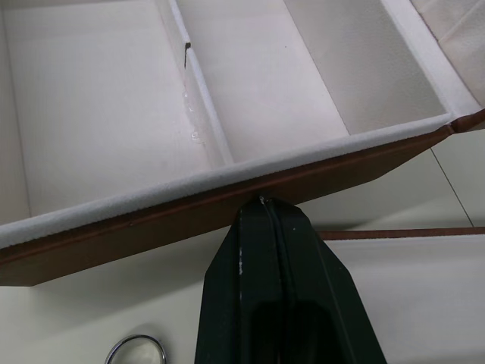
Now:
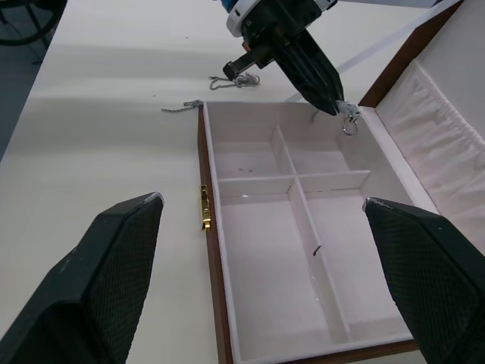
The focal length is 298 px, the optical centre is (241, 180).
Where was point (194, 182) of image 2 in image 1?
out of view
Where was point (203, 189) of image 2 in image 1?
out of view
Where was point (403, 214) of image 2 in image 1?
on the gripper
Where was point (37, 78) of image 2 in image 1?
out of view
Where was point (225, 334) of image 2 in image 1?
out of view
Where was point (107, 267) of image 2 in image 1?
on the gripper
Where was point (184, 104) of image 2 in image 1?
out of view
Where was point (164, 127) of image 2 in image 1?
out of view
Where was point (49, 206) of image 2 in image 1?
out of view
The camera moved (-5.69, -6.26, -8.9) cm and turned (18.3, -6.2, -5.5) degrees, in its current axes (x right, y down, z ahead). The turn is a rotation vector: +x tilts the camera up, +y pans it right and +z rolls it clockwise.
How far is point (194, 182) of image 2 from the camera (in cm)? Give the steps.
Match in image 1: out of view, so can't triangulate
Depth: about 28.1 cm
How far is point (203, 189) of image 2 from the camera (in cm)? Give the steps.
Match in image 1: out of view, so can't triangulate
Depth: about 22.6 cm
